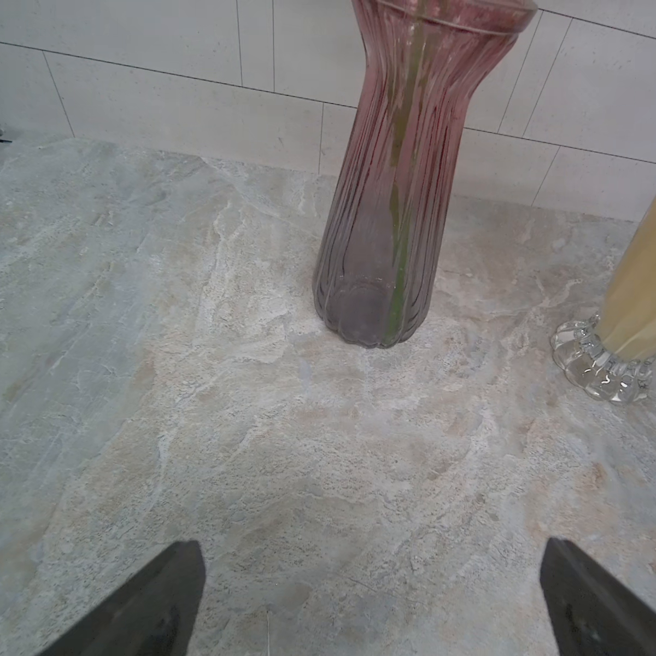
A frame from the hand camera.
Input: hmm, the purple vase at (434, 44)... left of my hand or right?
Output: Right
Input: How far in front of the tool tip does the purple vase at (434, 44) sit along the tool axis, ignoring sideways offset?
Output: 16.2 cm
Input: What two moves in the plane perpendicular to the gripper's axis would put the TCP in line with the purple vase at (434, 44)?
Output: Right by 2.9 cm, up by 12.9 cm
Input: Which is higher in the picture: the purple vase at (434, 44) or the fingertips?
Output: The purple vase at (434, 44)
